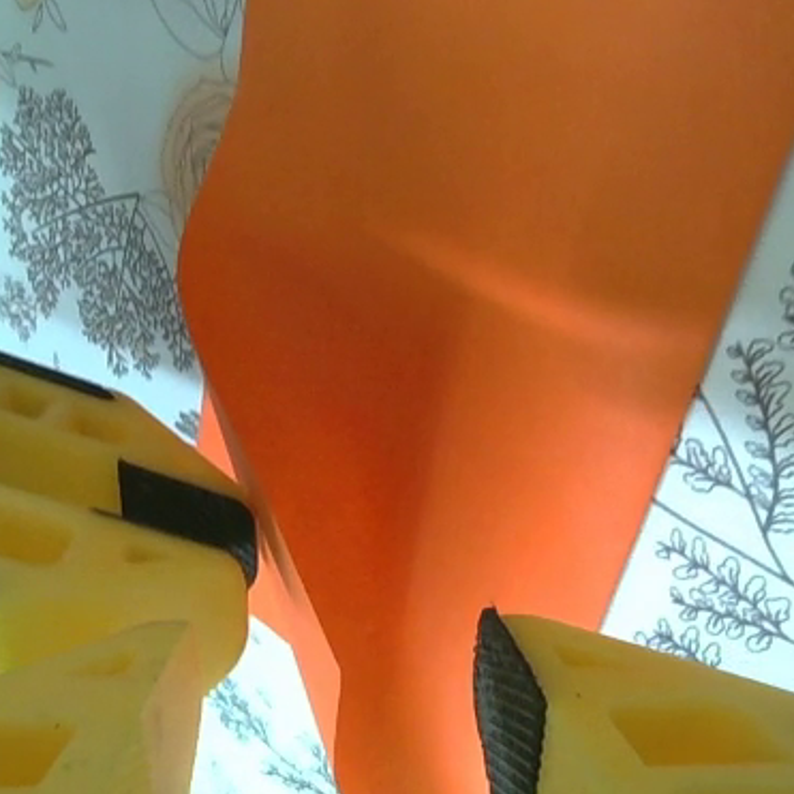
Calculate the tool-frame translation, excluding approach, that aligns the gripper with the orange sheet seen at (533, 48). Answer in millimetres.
27 mm to the right, 59 mm up.
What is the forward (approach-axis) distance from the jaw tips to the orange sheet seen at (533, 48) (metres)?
~0.053 m.
